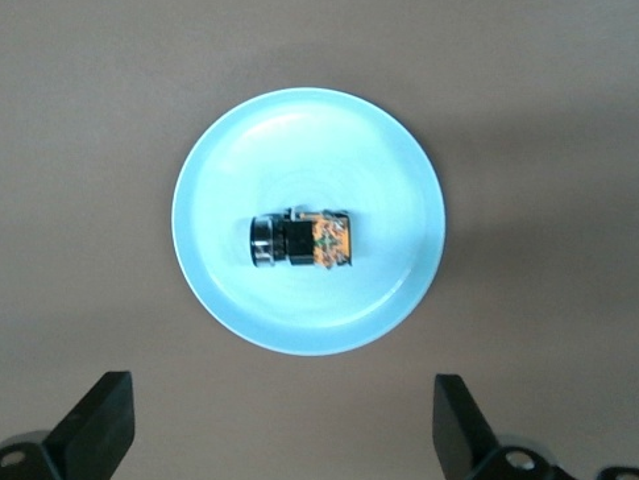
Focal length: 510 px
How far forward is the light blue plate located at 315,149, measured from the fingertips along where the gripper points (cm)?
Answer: Looks like 19.6 cm.
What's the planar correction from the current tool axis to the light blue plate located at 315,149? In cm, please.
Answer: It's 1.0 cm to the right and 8.6 cm up in the gripper's frame.
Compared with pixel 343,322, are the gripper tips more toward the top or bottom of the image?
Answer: The gripper tips are nearer the bottom of the image than pixel 343,322.
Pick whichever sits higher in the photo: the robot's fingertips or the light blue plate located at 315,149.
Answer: The light blue plate located at 315,149 is higher in the photo.
